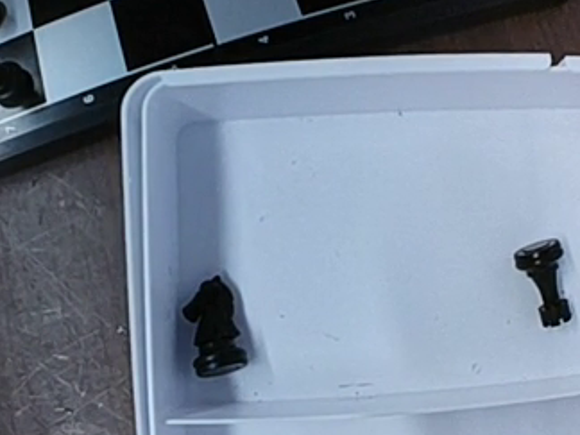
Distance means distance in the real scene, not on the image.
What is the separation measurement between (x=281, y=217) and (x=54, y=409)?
108 millimetres

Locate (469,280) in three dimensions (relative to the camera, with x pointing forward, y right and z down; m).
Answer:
(0.202, 0.062, 0.021)

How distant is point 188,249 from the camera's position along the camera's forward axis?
0.205 m

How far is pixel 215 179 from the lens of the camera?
209 millimetres

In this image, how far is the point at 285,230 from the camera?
0.676 ft

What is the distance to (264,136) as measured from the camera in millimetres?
211

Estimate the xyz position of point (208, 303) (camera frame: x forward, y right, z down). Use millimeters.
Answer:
(196, -26, 28)

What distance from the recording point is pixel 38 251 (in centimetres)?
21.1

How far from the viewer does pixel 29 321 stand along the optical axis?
8.14 inches

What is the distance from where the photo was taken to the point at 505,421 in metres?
0.194

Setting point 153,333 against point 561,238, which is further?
point 561,238

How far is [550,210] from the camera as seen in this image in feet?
0.673

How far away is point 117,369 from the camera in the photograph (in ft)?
0.668

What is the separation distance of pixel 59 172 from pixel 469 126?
15.1 cm

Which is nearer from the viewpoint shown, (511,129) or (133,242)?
(133,242)

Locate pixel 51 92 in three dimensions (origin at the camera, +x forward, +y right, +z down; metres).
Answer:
(0.203, -0.085, -0.045)

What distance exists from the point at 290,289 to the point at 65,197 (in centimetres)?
8.9

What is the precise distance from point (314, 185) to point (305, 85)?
3.9 centimetres

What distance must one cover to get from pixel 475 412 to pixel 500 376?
0.015m

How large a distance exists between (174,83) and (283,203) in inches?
2.25

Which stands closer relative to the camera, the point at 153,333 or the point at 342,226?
the point at 153,333
